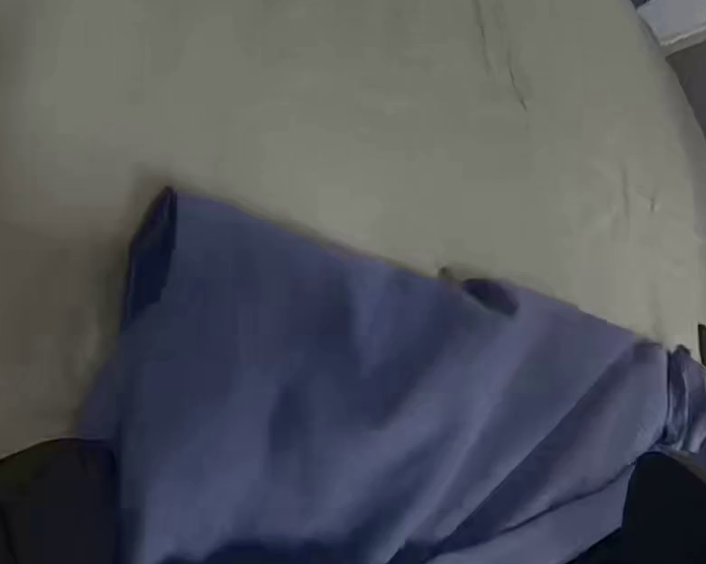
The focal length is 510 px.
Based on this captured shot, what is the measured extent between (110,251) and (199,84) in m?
0.067

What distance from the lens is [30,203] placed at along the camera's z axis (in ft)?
0.388

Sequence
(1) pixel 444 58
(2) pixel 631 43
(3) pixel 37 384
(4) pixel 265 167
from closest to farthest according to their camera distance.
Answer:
(3) pixel 37 384, (4) pixel 265 167, (1) pixel 444 58, (2) pixel 631 43

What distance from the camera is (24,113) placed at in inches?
4.70

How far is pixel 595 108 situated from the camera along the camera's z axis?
1.564 ft

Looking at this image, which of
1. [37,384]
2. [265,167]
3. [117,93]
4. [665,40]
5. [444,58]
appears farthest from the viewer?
[665,40]

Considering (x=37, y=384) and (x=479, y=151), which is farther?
(x=479, y=151)

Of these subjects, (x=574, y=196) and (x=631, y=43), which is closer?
(x=574, y=196)

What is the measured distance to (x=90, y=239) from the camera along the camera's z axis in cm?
12.9

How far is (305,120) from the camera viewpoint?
7.59 inches

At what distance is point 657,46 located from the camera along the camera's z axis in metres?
1.192

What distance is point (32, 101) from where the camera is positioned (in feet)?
0.397

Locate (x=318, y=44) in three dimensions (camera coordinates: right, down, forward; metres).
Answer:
(-0.016, -0.102, 0.204)

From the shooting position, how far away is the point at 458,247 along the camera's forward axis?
251 mm

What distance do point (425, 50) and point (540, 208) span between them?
13.6 cm

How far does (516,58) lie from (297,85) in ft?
0.748

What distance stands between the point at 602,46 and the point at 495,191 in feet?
1.558

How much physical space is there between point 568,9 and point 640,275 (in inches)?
12.49

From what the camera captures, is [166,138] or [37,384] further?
[166,138]

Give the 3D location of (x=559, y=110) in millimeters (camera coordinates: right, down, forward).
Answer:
(174, -142, 391)

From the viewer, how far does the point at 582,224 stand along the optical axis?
38.3 cm

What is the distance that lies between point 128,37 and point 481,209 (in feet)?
0.646

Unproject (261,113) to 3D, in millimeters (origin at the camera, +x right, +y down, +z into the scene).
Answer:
(-34, -61, 178)
